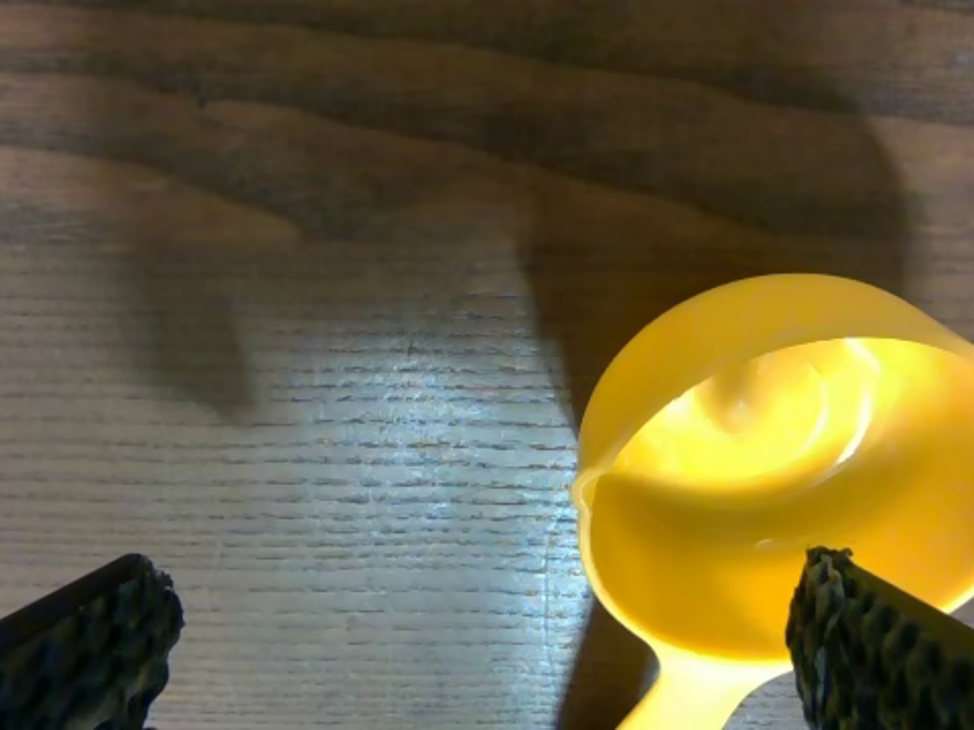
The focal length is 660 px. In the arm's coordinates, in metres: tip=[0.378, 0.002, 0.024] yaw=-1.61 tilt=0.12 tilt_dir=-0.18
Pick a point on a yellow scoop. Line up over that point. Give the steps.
Yellow scoop: at (800, 424)
Going straight down, the gripper lands at: (482, 480)
Gap right in the image ≈ 0.056 m
Gap up in the image ≈ 0.015 m
Image right, in the arm's axes = (cos(yaw), sin(yaw)) = (cos(-1.61), sin(-1.61)) = (-0.039, -0.999)
Image up, in the arm's axes = (-sin(yaw), cos(yaw)) = (0.999, -0.039)
Move = gap right × image right + gap up × image up = 0.056 × (-0.039, -0.999) + 0.015 × (0.999, -0.039) = (0.013, -0.057) m
New position = tip + move = (0.378, 0.002) + (0.013, -0.057) = (0.391, -0.055) m
Length of the move = √(0.013² + (-0.057)²) = 0.058 m
Lined up already (within 0.02 m)? 0.058 ≥ 0.02, so no
